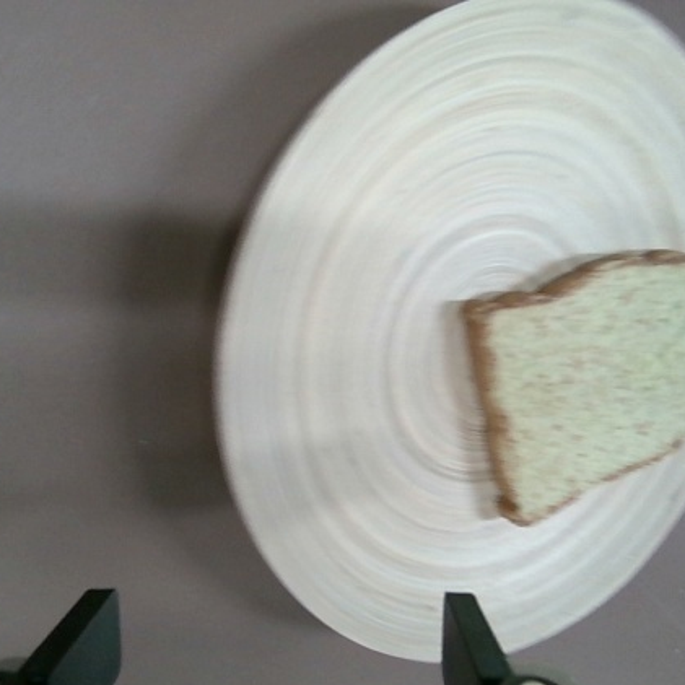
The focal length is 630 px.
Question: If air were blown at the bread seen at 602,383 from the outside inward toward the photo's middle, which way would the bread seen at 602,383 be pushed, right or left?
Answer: left

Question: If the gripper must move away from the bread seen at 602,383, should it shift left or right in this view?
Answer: left

